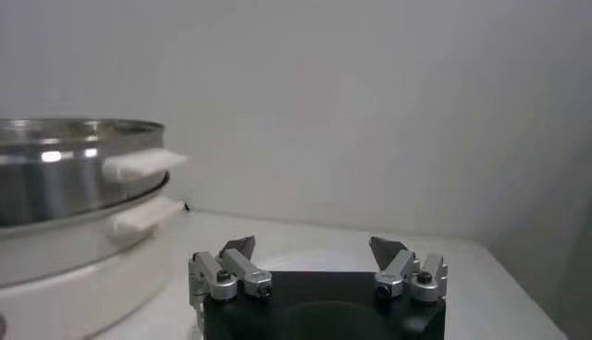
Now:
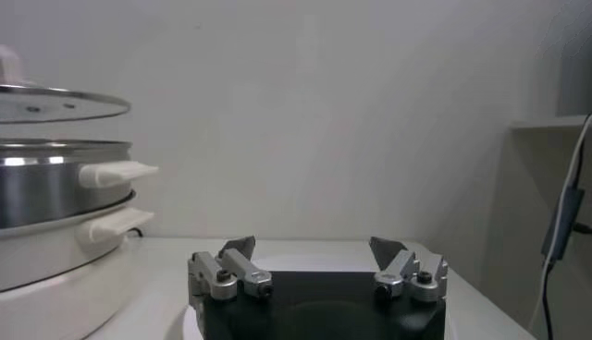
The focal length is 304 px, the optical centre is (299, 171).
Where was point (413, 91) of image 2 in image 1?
[495, 67]
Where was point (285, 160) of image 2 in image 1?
[333, 143]
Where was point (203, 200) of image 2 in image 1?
[246, 180]
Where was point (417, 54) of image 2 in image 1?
[506, 19]
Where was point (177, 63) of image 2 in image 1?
[222, 34]
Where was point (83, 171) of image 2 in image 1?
[106, 165]
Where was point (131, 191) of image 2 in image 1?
[166, 176]
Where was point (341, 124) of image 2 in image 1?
[400, 105]
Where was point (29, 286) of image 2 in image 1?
[59, 276]
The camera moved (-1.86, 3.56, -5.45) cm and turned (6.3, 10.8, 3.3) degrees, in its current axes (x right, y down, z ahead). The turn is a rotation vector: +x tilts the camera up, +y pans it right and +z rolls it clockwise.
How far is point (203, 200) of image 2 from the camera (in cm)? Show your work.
In image 1: (246, 180)
Lens distortion: small
Corrected for the turn = (246, 180) rotated by (-6.3, -10.8, -3.3) degrees = (185, 220)
Parallax in y = 220 - 200 = 20 px
Pixels from centre = 220 - 171 = 49 px
Depth = (focal length * move down - pixels from centre * move ahead) / parallax = (304 * 3.56 - 49 * (-5.45)) / 20 = (1082.24 - (-267.05)) / 20 = 1349.29 / 20 = 67.5 cm
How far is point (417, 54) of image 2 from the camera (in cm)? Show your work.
In image 1: (506, 19)
Lens distortion: small
Corrected for the turn = (506, 19) rotated by (-6.3, -10.8, -3.3) degrees = (417, 62)
Parallax in y = 62 - 54 = 8 px, too small to triangulate
Depth by eye ~ 65.0 cm
